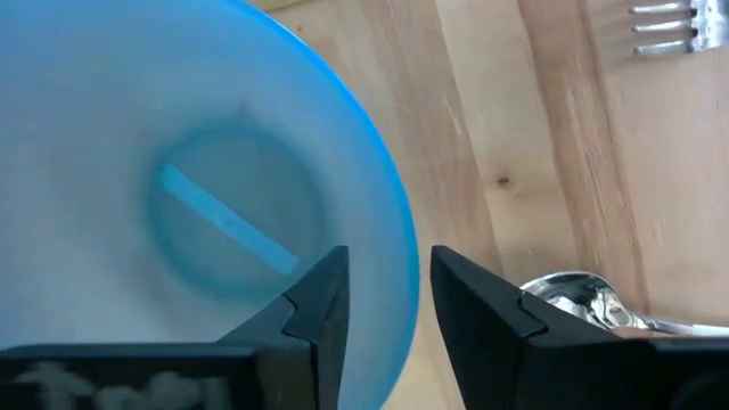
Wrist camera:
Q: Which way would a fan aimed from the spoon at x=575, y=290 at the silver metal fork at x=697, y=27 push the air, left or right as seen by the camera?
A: Right
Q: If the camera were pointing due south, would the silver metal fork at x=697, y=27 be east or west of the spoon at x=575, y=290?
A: West
